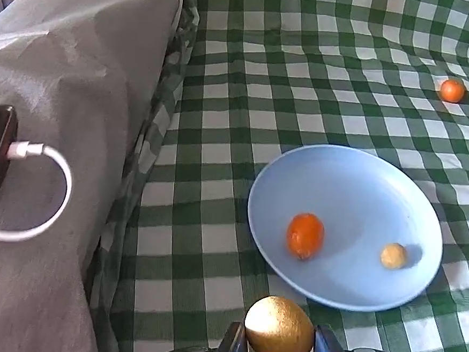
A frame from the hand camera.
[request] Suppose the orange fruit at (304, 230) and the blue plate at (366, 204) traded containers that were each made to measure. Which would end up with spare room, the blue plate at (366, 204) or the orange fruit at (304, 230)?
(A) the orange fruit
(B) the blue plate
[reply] (A)
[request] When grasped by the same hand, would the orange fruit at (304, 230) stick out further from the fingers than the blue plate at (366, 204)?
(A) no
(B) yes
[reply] (A)
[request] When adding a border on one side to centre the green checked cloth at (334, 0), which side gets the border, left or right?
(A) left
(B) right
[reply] (B)
